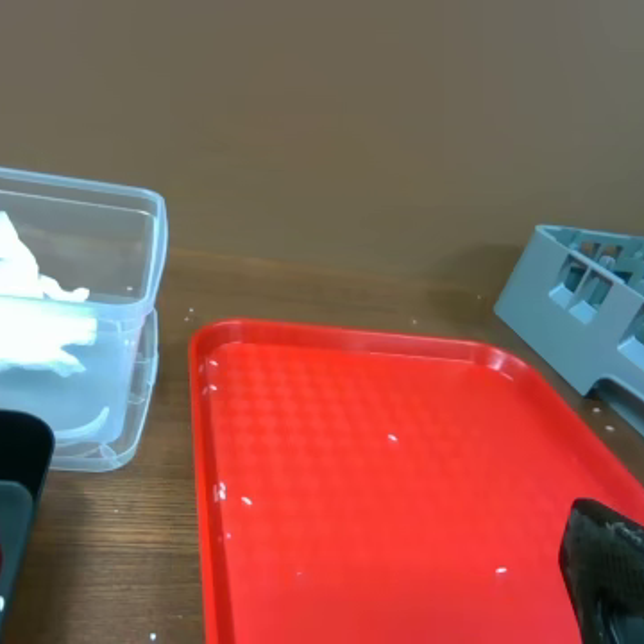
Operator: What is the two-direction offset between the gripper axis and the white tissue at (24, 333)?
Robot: 0.125 meters left, 0.054 meters down
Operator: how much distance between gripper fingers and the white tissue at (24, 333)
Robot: 0.222 meters
